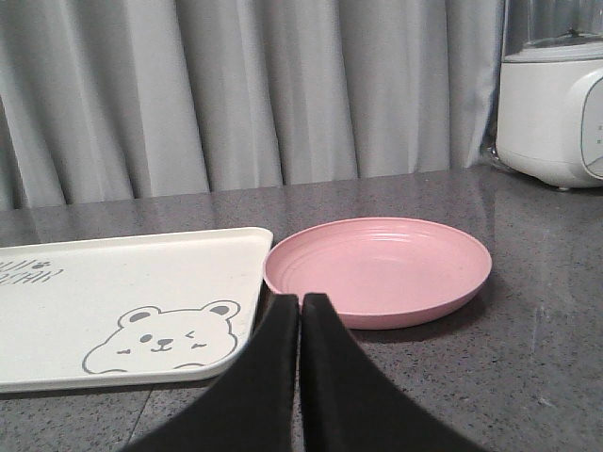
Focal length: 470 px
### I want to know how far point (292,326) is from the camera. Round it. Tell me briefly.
Close to 10 centimeters.

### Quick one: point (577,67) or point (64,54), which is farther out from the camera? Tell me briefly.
Looks like point (64,54).

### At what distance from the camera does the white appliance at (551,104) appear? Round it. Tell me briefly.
Maybe 58 centimeters.

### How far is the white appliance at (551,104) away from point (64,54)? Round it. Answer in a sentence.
I'd say 71 centimeters.

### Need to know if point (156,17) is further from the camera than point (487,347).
Yes.

